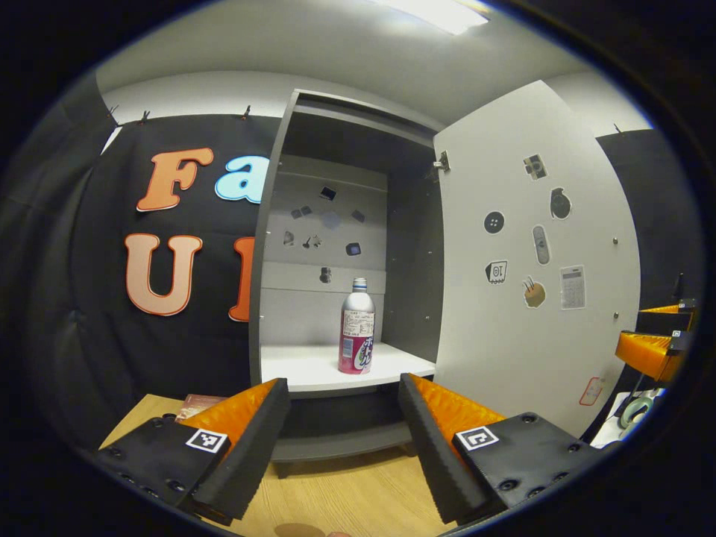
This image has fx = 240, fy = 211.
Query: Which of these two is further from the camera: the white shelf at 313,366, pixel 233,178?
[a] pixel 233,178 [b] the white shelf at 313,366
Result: a
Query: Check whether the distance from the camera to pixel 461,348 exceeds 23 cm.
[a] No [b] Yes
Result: b
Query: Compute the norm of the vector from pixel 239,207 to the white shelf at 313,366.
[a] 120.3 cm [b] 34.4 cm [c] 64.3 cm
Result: c
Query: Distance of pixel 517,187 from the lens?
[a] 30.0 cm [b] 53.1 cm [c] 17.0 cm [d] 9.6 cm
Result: a
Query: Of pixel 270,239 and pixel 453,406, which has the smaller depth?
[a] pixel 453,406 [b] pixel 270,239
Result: a
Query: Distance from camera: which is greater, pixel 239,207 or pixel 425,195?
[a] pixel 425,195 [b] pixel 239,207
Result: b
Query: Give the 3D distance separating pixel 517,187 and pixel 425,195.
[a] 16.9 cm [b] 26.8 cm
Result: b
